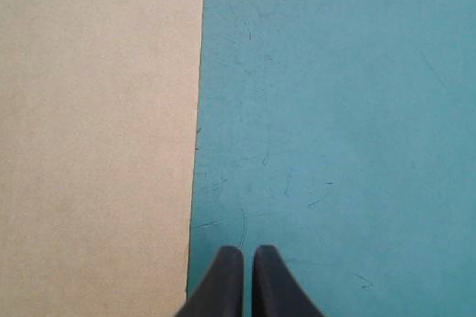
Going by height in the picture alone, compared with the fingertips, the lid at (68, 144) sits higher.
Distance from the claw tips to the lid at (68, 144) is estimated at 18.5 centimeters.
